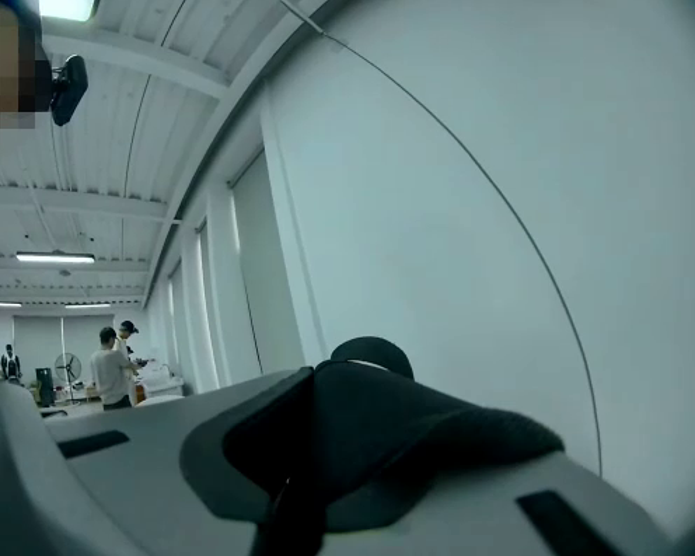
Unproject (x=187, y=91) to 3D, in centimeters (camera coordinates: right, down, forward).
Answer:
(-111.9, -137.9, 94.9)

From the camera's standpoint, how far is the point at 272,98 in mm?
1046

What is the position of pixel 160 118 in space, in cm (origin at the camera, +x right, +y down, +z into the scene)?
(-144.5, -129.2, 102.9)

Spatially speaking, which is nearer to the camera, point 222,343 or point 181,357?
point 222,343

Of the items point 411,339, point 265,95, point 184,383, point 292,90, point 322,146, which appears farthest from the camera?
point 184,383

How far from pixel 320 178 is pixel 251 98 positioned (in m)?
1.129

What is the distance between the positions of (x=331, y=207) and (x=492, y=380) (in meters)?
0.776

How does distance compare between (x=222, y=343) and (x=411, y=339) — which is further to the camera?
(x=222, y=343)

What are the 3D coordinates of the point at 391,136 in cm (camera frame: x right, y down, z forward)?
(16.8, -49.3, 66.3)

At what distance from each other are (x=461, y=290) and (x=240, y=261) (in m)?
1.564

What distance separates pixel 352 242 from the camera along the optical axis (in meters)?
0.752

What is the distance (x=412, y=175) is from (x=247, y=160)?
149.8 centimetres

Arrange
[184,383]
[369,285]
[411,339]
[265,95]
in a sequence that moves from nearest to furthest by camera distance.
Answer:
[411,339]
[369,285]
[265,95]
[184,383]

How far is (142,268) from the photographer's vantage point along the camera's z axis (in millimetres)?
3065

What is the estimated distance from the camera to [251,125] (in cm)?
120.8

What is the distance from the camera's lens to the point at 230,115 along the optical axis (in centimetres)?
127.8

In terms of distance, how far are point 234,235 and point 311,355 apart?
1302mm

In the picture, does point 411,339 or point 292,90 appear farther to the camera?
point 292,90

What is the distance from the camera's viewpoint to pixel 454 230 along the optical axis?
0.575 metres

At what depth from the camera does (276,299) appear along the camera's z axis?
131.6 cm

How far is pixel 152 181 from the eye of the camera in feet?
5.177

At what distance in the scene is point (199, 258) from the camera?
219.3cm

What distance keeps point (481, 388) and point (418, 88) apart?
978mm
